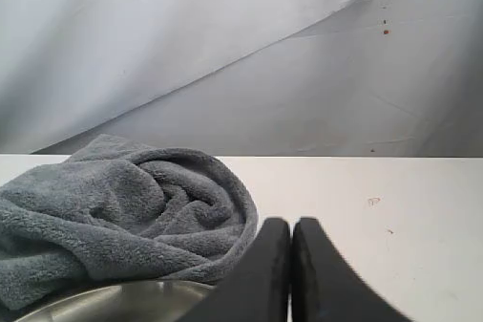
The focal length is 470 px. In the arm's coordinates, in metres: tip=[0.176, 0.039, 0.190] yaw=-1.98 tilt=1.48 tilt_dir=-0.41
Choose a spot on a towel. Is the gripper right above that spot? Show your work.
Towel: at (114, 211)
Spot straight below the gripper: below the image
Gap right in the image ≈ -0.179 m
Gap up in the image ≈ 0.315 m
Image right, in the arm's axes = (cos(yaw), sin(yaw)) = (cos(-1.98), sin(-1.98)) = (-0.398, -0.917)
Image up, in the arm's axes = (-sin(yaw), cos(yaw)) = (0.917, -0.398)
Move = gap right × image right + gap up × image up = -0.179 × (-0.398, -0.917) + 0.315 × (0.917, -0.398) = (0.360, 0.039) m
New position = tip + move = (0.176, 0.039) + (0.360, 0.039) = (0.536, 0.078) m
Length of the move = √(0.360² + 0.039²) = 0.362 m
Lined up (within 0.02 m)? 0.362 ≥ 0.02, so no
